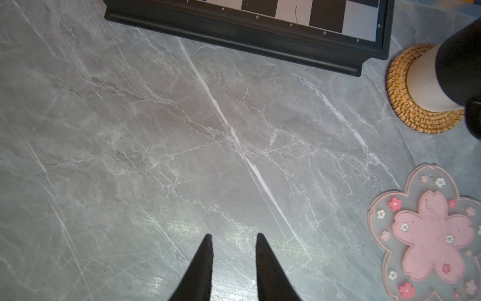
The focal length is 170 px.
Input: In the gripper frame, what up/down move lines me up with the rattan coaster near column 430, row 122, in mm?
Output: The gripper's vertical error to the rattan coaster near column 430, row 122, expressed in its own frame, is 21mm up.
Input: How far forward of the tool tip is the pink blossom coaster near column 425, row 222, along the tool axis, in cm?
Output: Roughly 7.8cm.
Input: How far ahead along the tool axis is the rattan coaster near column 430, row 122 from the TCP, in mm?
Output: 133mm ahead.
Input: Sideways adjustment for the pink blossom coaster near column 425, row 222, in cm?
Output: 22.9cm to the right to line up with the pink blossom coaster near column 425, row 222.
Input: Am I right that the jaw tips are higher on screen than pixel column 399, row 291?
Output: Yes.
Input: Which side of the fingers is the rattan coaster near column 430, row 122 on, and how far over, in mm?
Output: From here, 242mm to the right.
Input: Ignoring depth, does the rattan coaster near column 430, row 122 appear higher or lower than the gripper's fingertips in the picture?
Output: The rattan coaster near column 430, row 122 is higher in the picture.
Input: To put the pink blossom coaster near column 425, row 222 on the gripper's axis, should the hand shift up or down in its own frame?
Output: For pointing at the pink blossom coaster near column 425, row 222, the required vertical shift in the gripper's own frame is down.
